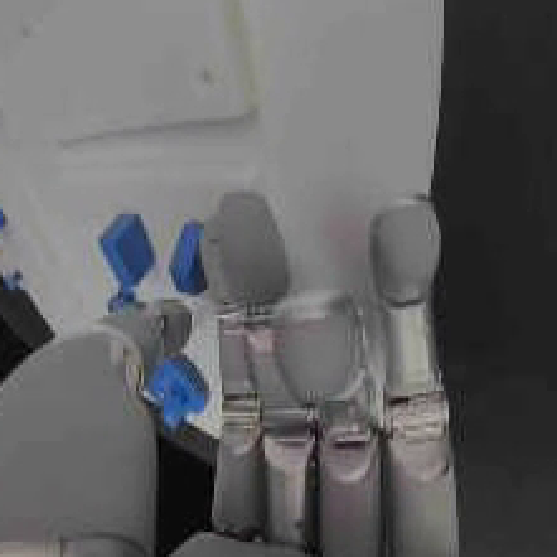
Looking through the camera, the spot at pixel x=270, y=6 is about 7.9 centimetres away.
The z-distance from the camera to the spot at pixel x=44, y=54 is 10.3 centimetres.
In the comparison between the spot at pixel x=434, y=165 and the spot at pixel x=39, y=97, the closer to the camera is the spot at pixel x=434, y=165.
Relative to the camera, the spot at pixel x=99, y=56 sits at a depth of 9.6 centimetres.
In this image, the depth of the spot at pixel x=66, y=215 is roughly 16.5 centimetres.
The spot at pixel x=167, y=157 has a depth from the camera of 12.2 centimetres.
Straight-line distance, the spot at pixel x=66, y=215 to the spot at pixel x=44, y=54: 8.1 centimetres.
